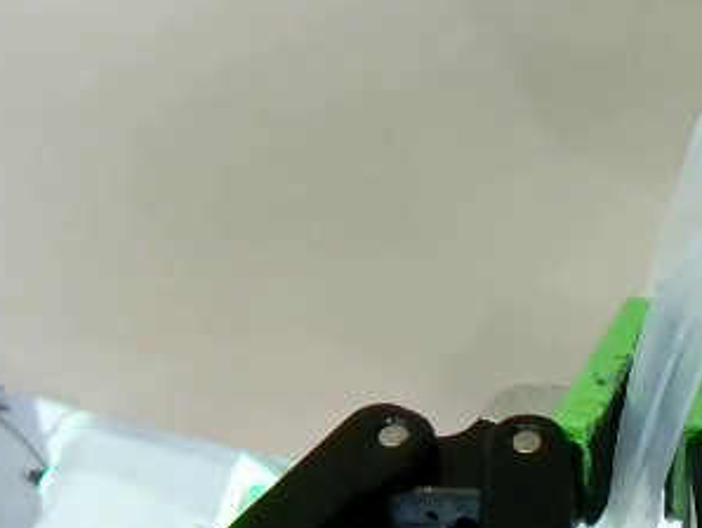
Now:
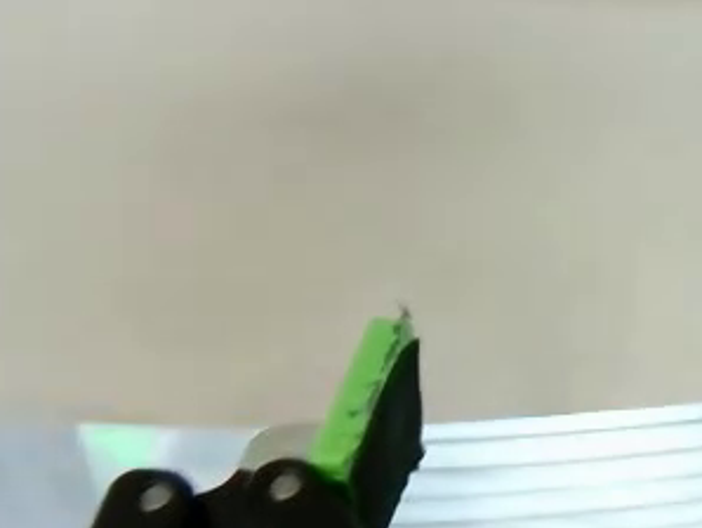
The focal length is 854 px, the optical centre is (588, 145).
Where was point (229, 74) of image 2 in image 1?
[154, 25]
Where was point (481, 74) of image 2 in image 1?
[488, 65]
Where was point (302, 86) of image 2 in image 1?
[244, 52]
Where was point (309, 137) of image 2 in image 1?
[248, 120]
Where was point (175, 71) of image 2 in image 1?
[90, 14]
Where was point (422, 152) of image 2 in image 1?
[395, 158]
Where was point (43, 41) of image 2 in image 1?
out of view
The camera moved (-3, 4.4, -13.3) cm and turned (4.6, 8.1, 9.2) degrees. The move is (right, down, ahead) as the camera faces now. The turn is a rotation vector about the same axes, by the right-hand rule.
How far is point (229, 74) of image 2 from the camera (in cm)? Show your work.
Match in image 1: (154, 25)
Lens distortion: too large to triangulate
Depth by eye ≈ 40.9 cm
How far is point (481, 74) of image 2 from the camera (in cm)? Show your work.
Match in image 1: (488, 65)
Lens distortion: small
Corrected for the turn = (488, 65) rotated by (-4.6, -8.1, -9.2) degrees = (357, 160)
Disparity in x = 357 − 481 = -124 px
Pixels from centre = 357 − 588 = -231 px
Depth = (focal length × move right − pixels from centre × move ahead) ÷ disparity = (854 × (-3) − (-231) × (-13.3)) ÷ (-124) = (-2562 − 3072.3) ÷ (-124) = -5634.3 ÷ (-124) = 45.4 cm
